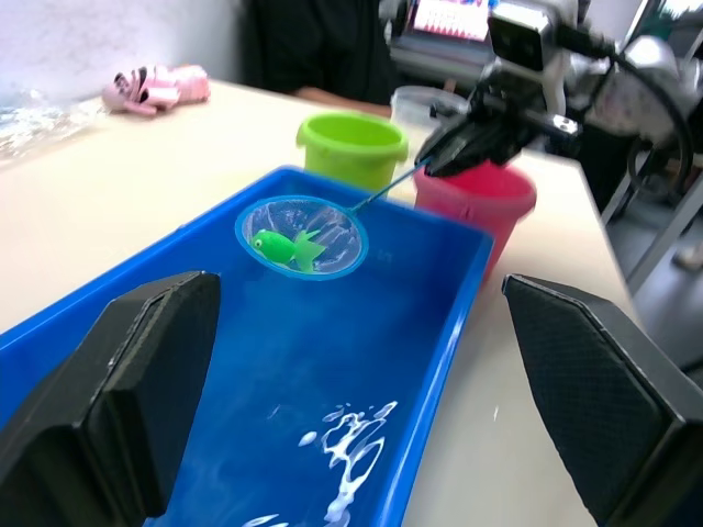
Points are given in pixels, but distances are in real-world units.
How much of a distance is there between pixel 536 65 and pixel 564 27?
1.03 inches

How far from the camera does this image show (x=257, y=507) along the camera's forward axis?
21.3 cm

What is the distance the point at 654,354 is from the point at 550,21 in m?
0.27

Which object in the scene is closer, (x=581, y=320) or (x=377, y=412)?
(x=581, y=320)

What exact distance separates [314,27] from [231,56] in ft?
0.67

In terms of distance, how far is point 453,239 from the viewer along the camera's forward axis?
321mm

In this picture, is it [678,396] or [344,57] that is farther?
[344,57]

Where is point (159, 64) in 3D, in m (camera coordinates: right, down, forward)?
(-0.360, -0.385, 0.830)

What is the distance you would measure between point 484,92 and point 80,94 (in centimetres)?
67.2

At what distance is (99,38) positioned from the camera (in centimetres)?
70.3

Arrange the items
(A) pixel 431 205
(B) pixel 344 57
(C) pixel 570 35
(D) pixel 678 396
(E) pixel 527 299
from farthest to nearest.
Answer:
(B) pixel 344 57
(A) pixel 431 205
(C) pixel 570 35
(E) pixel 527 299
(D) pixel 678 396

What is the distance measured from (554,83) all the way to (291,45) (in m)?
0.81

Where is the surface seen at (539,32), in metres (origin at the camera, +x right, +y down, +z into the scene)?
(0.119, -0.142, 0.260)

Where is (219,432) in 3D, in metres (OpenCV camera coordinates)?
(-0.072, 0.096, 0.245)

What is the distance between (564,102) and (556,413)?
0.30m

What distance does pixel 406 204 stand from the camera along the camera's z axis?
0.33 m

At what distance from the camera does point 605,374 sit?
6.6 centimetres

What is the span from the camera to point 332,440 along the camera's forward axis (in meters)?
0.25

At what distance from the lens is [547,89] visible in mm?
302

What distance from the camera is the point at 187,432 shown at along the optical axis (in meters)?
0.08

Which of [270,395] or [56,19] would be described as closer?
[270,395]

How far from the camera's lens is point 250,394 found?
266mm

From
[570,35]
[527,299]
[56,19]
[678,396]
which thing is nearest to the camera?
[678,396]
